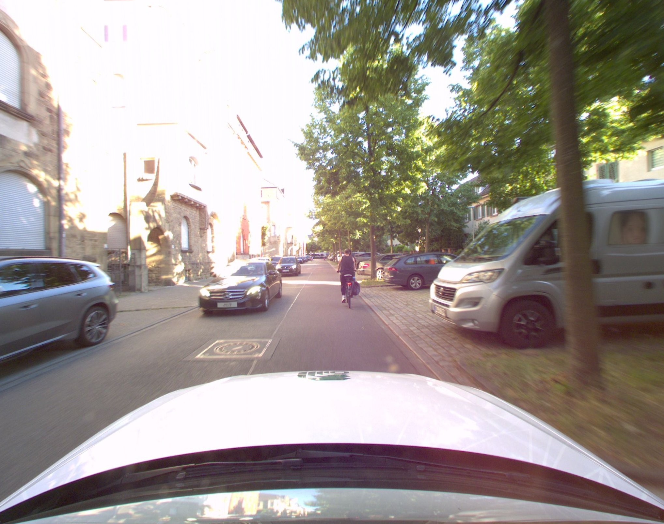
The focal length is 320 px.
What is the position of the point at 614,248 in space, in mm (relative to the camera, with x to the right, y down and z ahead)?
(4160, -201, 4855)

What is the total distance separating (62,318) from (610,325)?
28.2 ft

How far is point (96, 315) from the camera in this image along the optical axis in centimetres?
569

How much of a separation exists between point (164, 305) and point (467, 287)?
950 centimetres

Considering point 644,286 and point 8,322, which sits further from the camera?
point 644,286

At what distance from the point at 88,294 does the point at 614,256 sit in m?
8.58

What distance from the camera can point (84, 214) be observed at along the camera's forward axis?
10.5 m

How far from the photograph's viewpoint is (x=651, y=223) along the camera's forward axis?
16.5 ft

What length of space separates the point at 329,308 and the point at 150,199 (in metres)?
13.0

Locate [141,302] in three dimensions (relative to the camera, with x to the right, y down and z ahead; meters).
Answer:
(-6.68, 1.41, 10.88)

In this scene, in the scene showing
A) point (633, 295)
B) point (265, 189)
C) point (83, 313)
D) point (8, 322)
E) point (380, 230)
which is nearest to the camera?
point (8, 322)

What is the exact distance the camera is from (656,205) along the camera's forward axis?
4.93 meters

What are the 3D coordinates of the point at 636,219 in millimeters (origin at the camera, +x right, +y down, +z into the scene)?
(4836, -676, 5228)

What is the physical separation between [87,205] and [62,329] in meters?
7.62

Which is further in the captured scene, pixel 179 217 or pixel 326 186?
pixel 179 217

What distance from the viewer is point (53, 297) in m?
4.80

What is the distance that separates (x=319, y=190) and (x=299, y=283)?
17.5 ft

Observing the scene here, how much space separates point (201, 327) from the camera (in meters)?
6.91

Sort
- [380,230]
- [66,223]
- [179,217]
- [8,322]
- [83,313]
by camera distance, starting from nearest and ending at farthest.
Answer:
1. [8,322]
2. [83,313]
3. [66,223]
4. [179,217]
5. [380,230]

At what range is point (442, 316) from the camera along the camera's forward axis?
5.80 meters

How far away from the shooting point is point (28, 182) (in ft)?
28.2

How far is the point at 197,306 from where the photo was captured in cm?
1047
